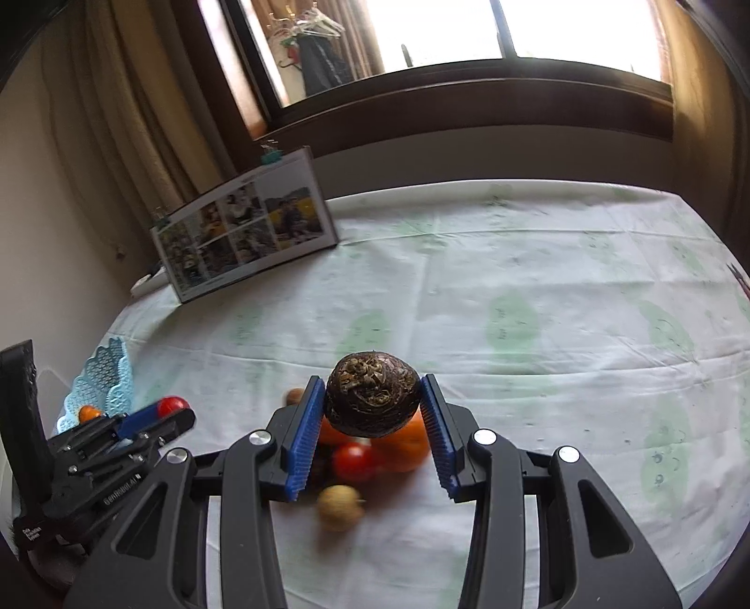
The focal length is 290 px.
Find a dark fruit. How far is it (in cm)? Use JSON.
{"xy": [371, 389], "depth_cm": 10.8}
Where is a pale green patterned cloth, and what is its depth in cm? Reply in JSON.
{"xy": [584, 315], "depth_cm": 18.8}
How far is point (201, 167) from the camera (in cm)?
66.3
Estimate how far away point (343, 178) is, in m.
0.689
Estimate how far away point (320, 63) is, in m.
0.678
